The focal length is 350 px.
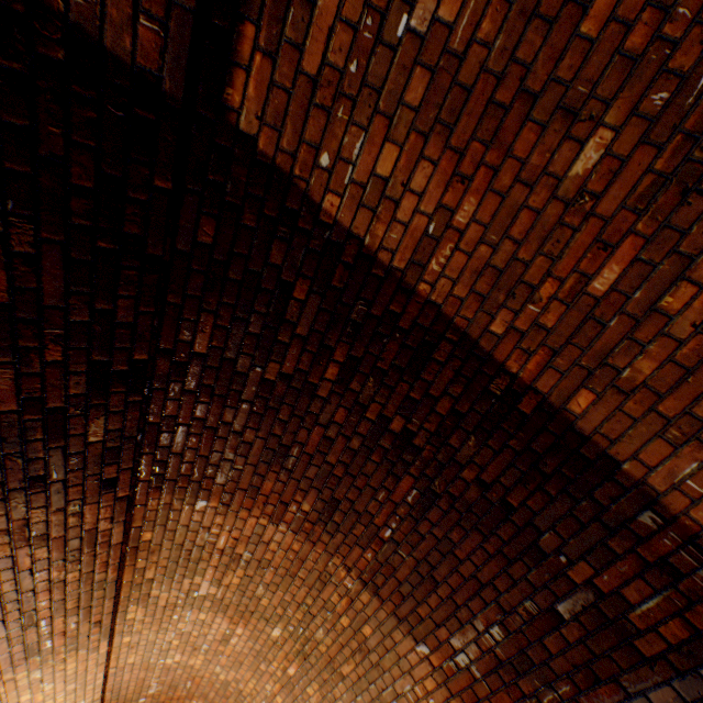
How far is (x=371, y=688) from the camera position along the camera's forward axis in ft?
10.6

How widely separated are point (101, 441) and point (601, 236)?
2960 mm

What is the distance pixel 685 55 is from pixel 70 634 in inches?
229

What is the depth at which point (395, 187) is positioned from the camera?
1.79 meters

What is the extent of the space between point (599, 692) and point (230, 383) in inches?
108

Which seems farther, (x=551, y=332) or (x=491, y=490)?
(x=491, y=490)

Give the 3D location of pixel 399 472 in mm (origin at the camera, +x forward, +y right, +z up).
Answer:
(2549, 346, -880)

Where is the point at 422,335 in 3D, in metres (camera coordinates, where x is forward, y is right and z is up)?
(2.12, 0.43, 0.10)

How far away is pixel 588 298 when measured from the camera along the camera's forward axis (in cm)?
174

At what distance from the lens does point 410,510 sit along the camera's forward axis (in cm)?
261

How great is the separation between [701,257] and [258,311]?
2.14 meters

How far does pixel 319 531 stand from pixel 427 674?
1.35 m

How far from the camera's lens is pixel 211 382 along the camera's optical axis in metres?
2.34

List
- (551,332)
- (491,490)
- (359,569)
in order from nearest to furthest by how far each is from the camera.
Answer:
(551,332), (491,490), (359,569)

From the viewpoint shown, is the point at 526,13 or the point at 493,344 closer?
the point at 526,13

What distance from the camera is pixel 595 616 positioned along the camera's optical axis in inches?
74.9

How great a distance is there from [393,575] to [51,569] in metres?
2.60

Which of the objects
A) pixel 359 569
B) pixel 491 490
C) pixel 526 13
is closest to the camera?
pixel 526 13

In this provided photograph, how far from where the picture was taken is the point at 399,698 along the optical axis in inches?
118

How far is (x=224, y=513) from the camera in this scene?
10.2ft

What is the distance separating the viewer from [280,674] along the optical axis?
417cm

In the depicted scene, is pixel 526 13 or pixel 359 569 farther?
pixel 359 569

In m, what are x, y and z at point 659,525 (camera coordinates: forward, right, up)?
(1.69, 1.48, -0.84)
